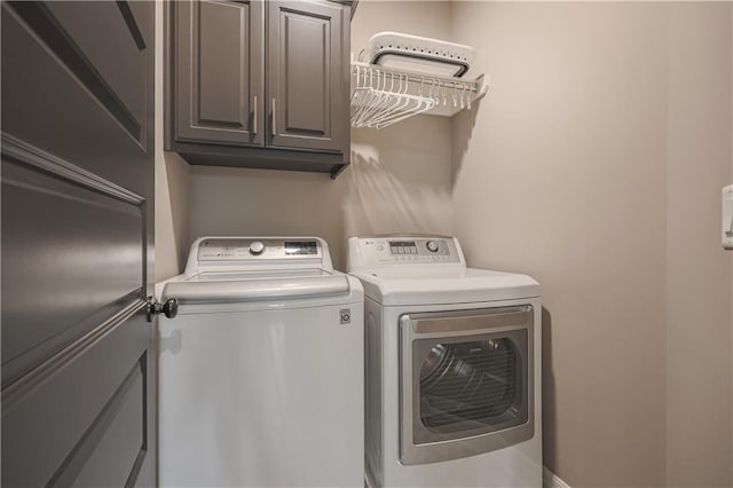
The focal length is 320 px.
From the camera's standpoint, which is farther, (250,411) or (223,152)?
(223,152)

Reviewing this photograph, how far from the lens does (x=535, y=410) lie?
1.31 metres

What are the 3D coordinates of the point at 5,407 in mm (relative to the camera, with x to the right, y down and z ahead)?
(-334, 151, 299)

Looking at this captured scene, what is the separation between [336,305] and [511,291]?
2.27 feet

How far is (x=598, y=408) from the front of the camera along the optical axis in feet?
3.91

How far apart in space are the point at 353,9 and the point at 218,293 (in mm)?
1457

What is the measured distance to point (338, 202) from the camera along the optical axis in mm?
1999

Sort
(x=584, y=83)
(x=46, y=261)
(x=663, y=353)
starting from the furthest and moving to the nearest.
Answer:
(x=584, y=83), (x=663, y=353), (x=46, y=261)

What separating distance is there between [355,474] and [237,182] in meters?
1.52

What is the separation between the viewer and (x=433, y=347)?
119 centimetres

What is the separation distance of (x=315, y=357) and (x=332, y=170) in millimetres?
1100

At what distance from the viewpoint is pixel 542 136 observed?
1445 mm

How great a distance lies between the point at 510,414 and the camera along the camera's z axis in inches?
51.1

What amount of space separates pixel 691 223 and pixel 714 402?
1.59 feet

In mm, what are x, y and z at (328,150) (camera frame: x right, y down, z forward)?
(-179, -436, 1507)

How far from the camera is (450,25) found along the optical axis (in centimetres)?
219

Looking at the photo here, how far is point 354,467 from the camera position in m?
1.13

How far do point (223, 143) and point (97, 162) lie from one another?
0.94 m

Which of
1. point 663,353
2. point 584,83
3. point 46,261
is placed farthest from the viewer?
point 584,83

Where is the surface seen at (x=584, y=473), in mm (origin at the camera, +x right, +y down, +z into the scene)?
(839, 883, 1241)

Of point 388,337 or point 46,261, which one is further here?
point 388,337

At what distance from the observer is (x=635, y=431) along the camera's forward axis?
1067 mm
